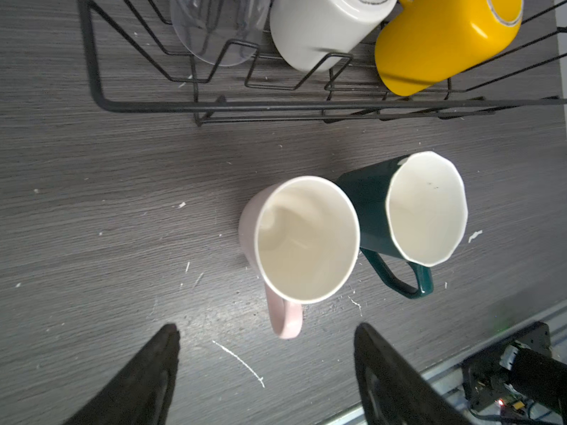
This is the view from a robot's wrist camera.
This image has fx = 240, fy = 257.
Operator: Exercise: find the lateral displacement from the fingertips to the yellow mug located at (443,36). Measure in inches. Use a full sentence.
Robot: Taken left-right from the claw, the yellow mug located at (443,36) is located 6.4 inches to the right.
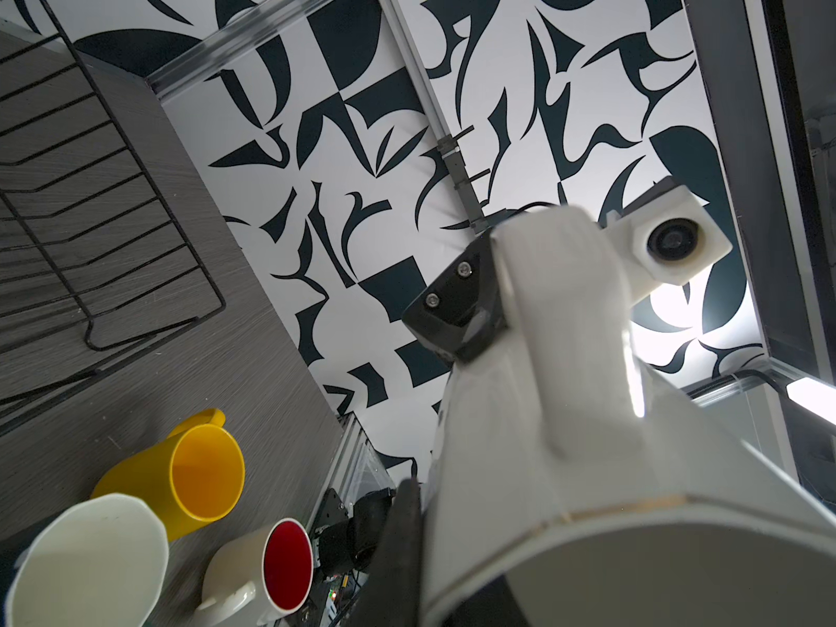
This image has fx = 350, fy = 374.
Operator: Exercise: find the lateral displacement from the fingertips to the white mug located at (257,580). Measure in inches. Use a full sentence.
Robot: Taken left-right from the claw, the white mug located at (257,580) is located 6.8 inches to the left.
